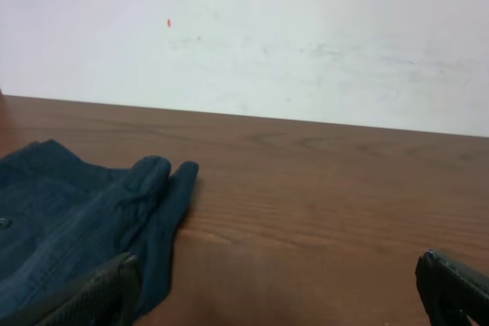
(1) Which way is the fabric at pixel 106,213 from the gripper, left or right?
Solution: Pretty sure it's left.
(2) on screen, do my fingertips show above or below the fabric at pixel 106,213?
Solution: The fingertips appear below the fabric at pixel 106,213 in the shot.
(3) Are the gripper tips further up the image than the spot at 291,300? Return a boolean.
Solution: True.
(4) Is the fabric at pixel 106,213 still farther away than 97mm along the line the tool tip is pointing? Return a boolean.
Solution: True
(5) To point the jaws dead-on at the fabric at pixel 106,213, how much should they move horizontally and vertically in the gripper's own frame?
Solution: Shift 152mm left and 80mm down.
